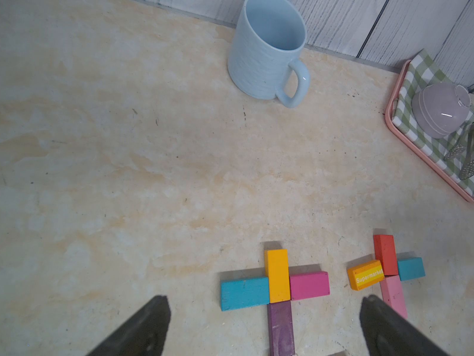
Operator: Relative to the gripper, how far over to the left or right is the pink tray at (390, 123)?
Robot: The arm's lateral step to align the jaws with the pink tray at (390, 123) is 26.9 centimetres to the right.
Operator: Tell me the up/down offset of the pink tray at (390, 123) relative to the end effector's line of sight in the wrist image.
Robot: The up/down offset of the pink tray at (390, 123) from the tool axis, in the end effector's frame, is 1.2 centimetres up.
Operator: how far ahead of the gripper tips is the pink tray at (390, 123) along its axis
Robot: Measured along the approach axis, the fingertips are short of the pink tray at (390, 123) by 35.2 centimetres.
